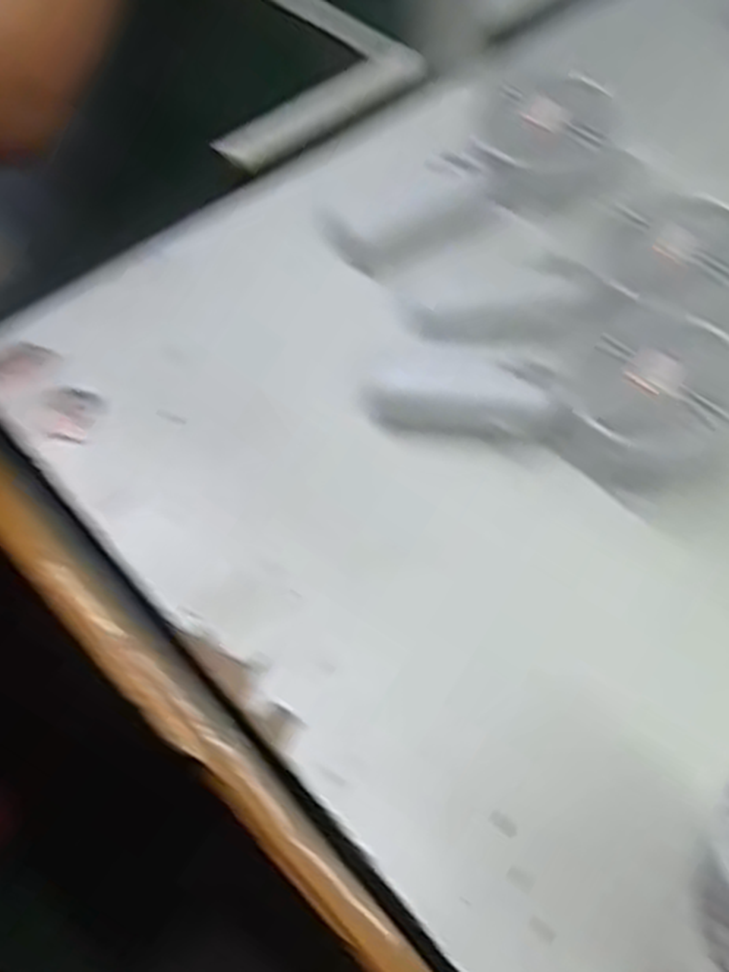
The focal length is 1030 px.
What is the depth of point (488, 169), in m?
0.60
